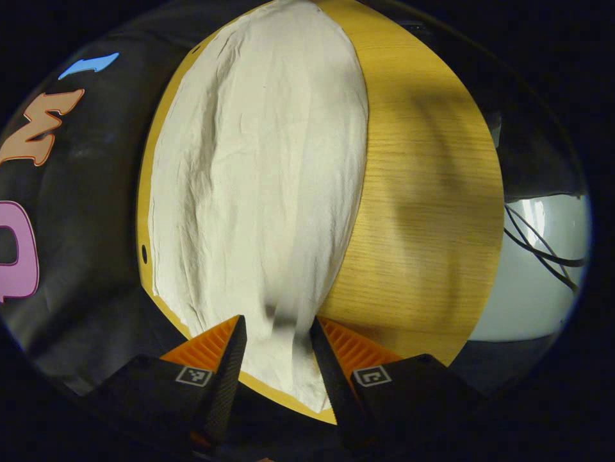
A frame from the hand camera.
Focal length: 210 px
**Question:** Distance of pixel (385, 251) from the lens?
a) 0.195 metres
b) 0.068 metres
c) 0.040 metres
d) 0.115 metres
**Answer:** d) 0.115 metres

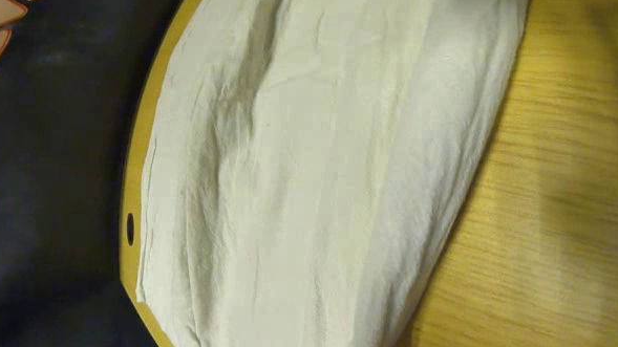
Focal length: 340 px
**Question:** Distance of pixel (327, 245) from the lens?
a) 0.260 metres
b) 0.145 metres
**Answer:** b) 0.145 metres

